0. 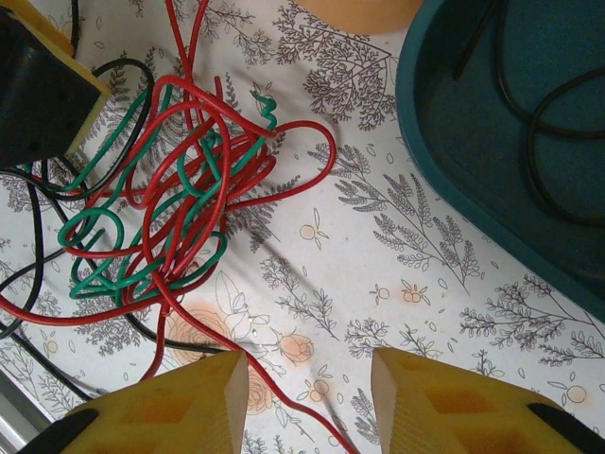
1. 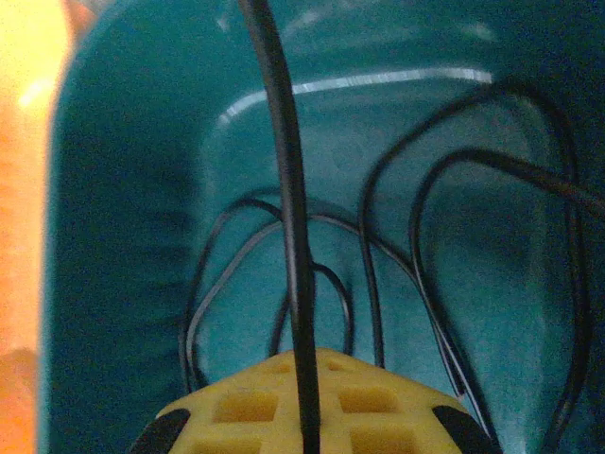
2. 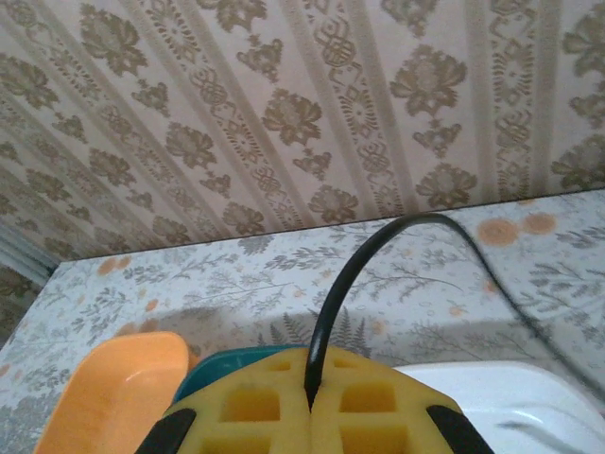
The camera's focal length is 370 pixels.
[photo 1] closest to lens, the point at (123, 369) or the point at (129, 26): the point at (129, 26)
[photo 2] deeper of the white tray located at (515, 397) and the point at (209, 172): the point at (209, 172)
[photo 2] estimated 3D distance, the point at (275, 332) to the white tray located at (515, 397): 24.3 cm
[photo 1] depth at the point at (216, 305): 16.7 cm
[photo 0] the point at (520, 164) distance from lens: 17.5 cm
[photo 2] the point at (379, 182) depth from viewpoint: 44.5 cm
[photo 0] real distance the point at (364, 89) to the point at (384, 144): 3.0 cm
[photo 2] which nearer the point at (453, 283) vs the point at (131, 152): the point at (453, 283)
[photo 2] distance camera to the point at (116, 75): 39.3 cm
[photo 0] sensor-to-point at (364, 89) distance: 18.9 cm
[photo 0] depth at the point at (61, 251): 22.4 cm
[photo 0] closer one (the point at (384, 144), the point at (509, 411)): the point at (509, 411)
